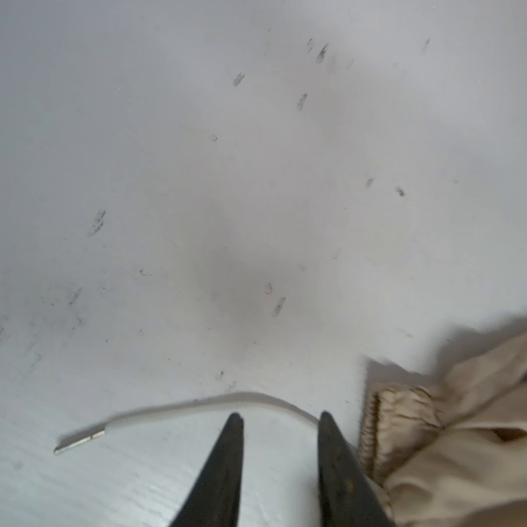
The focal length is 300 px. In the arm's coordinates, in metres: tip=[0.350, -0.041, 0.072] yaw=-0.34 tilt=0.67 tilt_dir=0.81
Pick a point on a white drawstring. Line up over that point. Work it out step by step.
White drawstring: pixel (187, 410)
Where the gripper would land: (237, 379)
Error right in the image ≈ -0.025 m
Error up in the image ≈ -0.011 m
Image right, in the arm's axes = (cos(yaw), sin(yaw)) = (cos(-0.34), sin(-0.34)) = (0.943, -0.333)
Image up, in the arm's axes = (-sin(yaw), cos(yaw)) = (0.333, 0.943)
Move = error right × image right + error up × image up = -0.025 × (0.943, -0.333) + (-0.011) × (0.333, 0.943) = (-0.027, -0.002) m
New position = tip + move = (0.350, -0.041) + (-0.027, -0.002) = (0.323, -0.043) m
Length of the move = √((-0.027)² + (-0.002)²) = 0.027 m
Lined up already (within 0.02 m)? 0.027 ≥ 0.02, so no
